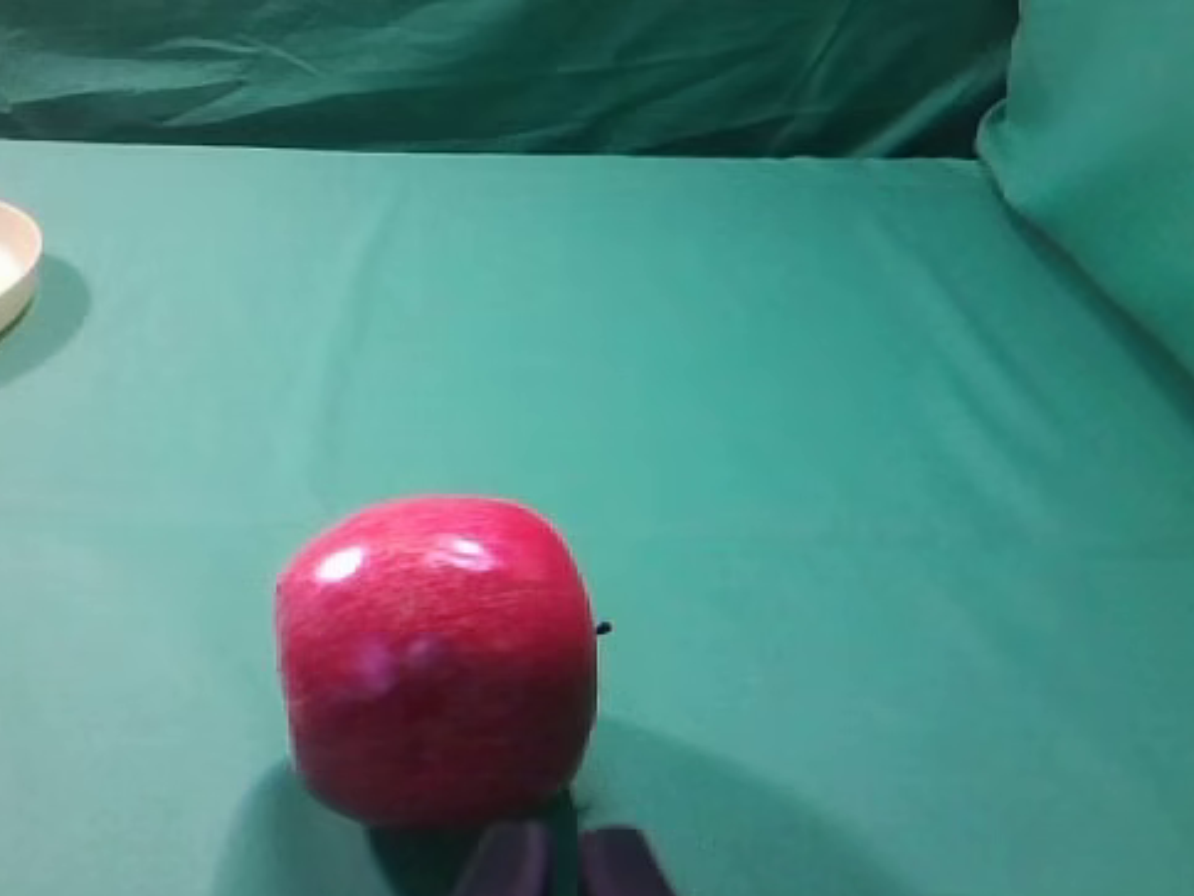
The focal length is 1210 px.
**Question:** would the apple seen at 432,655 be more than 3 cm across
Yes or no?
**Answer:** Yes

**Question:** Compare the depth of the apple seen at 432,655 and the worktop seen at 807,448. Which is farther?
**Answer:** Seen from the camera, of the apple seen at 432,655 and the worktop seen at 807,448 the further one is the worktop.

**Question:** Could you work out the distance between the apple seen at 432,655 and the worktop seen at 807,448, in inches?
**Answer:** The vector from the apple seen at 432,655 to the worktop seen at 807,448 has a length of 9.0 in.

